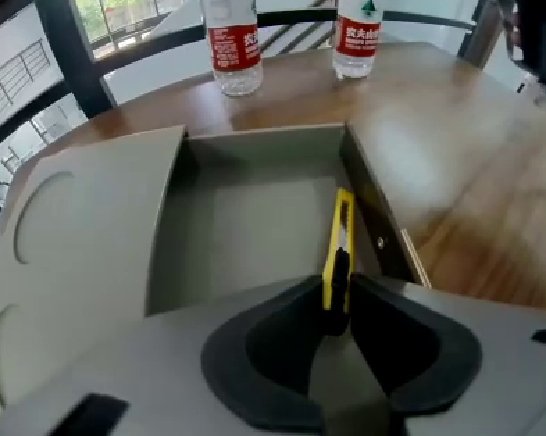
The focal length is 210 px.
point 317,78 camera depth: 28.1 centimeters
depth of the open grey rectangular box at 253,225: 17.4 centimeters
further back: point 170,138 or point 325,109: Point 325,109
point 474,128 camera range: 18.8 centimeters
